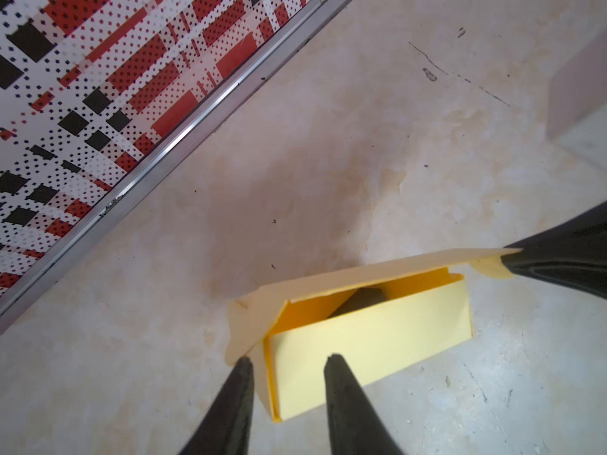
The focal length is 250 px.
**Question:** How far are the point at (588, 85) and the point at (268, 147) from each other in cm?
**Answer:** Roughly 27.2 cm

**Question:** I'm trying to figure out how much farther back the point at (184, 294) is than the point at (401, 322). Any idea in cm?
**Answer:** Roughly 12.1 cm

**Question:** Where along the depth axis is the point at (24, 248), counting from the camera in cm?
**Answer:** Roughly 28.4 cm

**Question:** Now find how far the point at (24, 248) is from the point at (184, 294). In cm, please.
**Answer:** Roughly 20.2 cm

**Question:** In this picture, how far from the camera is the point at (50, 185) in cm?
**Answer:** Roughly 26.5 cm

**Question:** Tell me the distance from the camera to the point at (268, 147). In cm, please.
**Answer:** Roughly 31.1 cm

**Question:** i need the depth for the point at (588, 85)
In cm, please.
**Answer:** Roughly 7.5 cm

**Question:** Please tell me the depth of the point at (484, 108) as seen from the camera. In cm, please.
**Answer:** Roughly 32.5 cm

